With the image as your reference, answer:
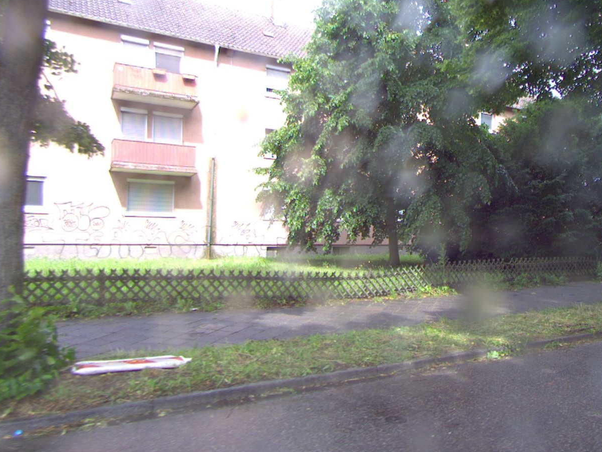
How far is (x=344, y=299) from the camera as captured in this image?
9963 mm

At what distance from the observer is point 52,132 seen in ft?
18.6

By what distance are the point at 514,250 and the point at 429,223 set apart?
4.01m

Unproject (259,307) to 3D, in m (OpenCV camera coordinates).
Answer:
(-0.76, 1.45, 9.24)

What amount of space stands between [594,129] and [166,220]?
693 inches

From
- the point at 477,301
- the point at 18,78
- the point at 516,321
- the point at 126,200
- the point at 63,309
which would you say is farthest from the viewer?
the point at 126,200

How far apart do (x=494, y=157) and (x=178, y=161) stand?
483 inches

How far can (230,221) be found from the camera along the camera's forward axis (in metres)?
22.5

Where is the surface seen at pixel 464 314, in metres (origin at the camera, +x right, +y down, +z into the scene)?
(2.72, 1.42, 7.91)

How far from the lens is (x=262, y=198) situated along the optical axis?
734 inches

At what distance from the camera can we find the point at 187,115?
71.2ft

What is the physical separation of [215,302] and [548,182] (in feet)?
38.6

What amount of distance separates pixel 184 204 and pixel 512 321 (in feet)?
55.2

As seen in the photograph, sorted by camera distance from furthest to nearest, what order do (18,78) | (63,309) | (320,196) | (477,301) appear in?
(320,196), (477,301), (63,309), (18,78)

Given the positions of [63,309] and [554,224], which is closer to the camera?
[63,309]

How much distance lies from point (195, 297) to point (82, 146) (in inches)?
143

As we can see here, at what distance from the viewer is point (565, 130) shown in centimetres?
1824

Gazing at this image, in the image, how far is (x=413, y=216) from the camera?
13.5 metres

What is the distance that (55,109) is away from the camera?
5.93 m

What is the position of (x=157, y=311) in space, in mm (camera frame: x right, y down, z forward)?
(-2354, 1362, 8514)

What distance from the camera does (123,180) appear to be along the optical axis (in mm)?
20754

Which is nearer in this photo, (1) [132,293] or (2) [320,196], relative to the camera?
(1) [132,293]

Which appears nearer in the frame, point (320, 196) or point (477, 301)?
point (477, 301)
